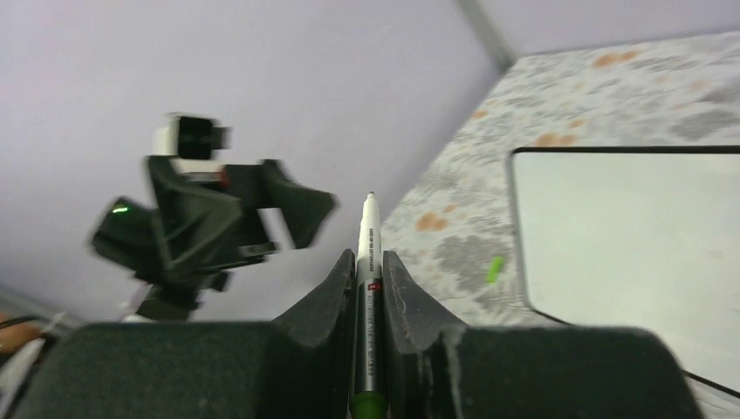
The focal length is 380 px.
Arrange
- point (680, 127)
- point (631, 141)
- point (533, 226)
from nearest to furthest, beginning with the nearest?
point (533, 226)
point (680, 127)
point (631, 141)

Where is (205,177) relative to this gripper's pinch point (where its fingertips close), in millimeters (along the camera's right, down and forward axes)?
(-150, -51, 188)

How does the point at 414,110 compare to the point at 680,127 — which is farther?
the point at 414,110

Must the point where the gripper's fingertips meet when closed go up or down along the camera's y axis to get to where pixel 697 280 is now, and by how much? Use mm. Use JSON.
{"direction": "down", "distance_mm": 36}

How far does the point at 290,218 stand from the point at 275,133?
448mm

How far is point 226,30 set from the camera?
66.3 centimetres

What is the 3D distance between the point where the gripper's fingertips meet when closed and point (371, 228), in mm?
25

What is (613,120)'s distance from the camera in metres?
0.60

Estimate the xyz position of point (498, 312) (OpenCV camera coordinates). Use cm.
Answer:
(17.6, 13.8, 52.9)

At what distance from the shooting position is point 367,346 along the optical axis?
10.3 centimetres

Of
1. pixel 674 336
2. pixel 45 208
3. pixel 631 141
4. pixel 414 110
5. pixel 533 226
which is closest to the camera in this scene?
pixel 674 336

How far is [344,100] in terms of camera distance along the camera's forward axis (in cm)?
79.6

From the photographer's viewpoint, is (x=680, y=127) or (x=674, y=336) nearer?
(x=674, y=336)

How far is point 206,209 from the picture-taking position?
0.27 meters

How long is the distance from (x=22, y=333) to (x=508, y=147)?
916 millimetres

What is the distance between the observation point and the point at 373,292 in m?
0.12

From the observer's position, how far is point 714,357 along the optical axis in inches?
12.37

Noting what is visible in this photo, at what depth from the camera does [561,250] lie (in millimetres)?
408

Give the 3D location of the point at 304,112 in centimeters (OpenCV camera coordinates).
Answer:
(-14.1, -20.6, 76.4)

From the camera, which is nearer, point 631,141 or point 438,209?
point 631,141

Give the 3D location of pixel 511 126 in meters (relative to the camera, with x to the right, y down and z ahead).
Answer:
(0.282, -0.179, 0.767)

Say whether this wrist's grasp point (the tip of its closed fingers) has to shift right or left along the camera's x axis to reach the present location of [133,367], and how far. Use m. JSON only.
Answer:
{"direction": "left", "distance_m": 0.020}

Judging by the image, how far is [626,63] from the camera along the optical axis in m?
0.66

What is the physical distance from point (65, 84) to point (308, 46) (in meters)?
0.40

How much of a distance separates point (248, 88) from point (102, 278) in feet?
1.43

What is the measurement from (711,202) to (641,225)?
5.4 centimetres

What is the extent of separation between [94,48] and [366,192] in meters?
0.55
